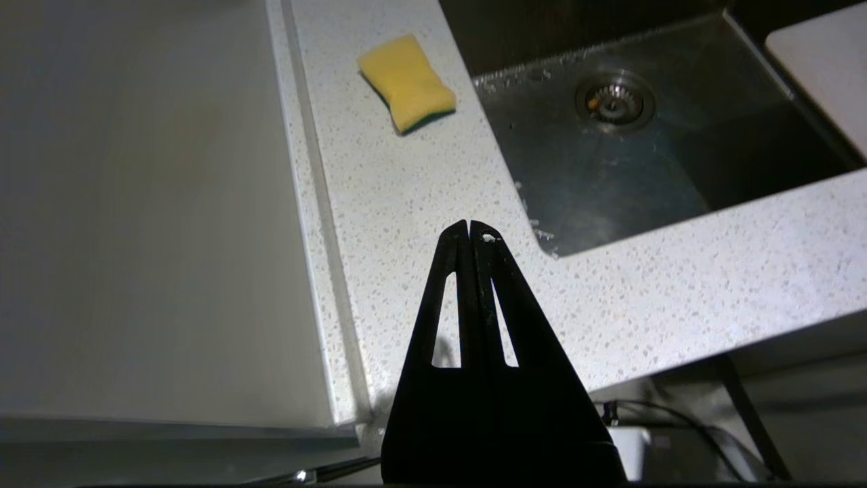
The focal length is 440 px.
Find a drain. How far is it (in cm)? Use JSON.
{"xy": [615, 104], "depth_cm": 67.3}
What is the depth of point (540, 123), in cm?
67.9
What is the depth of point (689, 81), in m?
0.667
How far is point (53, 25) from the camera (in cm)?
22.7
